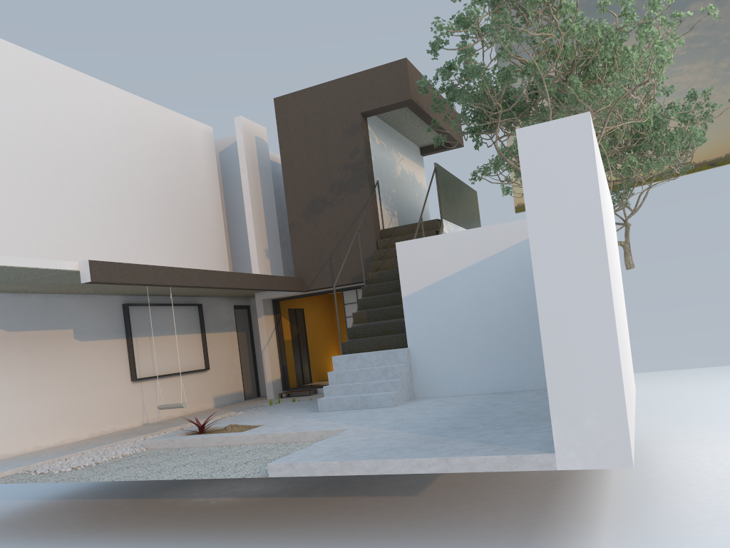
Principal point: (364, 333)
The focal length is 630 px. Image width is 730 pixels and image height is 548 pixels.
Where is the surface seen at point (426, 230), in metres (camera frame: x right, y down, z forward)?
(1.11, -1.85, 11.28)

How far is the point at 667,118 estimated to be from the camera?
14.1m

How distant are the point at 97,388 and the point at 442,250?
5.67 meters

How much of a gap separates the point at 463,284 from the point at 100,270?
464cm

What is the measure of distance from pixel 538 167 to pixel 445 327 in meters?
4.58

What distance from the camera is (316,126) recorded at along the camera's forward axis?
1179cm

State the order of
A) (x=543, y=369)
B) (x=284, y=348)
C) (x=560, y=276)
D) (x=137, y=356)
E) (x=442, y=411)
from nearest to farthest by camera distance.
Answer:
1. (x=560, y=276)
2. (x=442, y=411)
3. (x=543, y=369)
4. (x=137, y=356)
5. (x=284, y=348)

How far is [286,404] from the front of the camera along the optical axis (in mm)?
10432

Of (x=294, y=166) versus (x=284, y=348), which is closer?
(x=294, y=166)

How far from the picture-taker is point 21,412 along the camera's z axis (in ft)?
27.9

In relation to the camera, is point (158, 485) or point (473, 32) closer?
point (473, 32)

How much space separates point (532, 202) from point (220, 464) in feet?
12.5

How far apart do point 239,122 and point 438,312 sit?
22.0 ft

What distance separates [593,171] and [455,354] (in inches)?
187

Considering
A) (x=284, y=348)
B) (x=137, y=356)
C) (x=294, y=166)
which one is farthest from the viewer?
(x=284, y=348)

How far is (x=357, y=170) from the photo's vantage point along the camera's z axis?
453 inches

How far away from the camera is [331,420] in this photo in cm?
762

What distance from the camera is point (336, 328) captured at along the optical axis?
15.7m

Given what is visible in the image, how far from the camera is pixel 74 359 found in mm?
9399

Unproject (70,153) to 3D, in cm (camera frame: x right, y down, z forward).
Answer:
(-457, -279, 977)

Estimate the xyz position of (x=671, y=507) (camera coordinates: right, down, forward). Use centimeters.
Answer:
(254, 144, 522)

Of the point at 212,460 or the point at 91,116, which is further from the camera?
the point at 91,116

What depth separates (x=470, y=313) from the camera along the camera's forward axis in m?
8.59
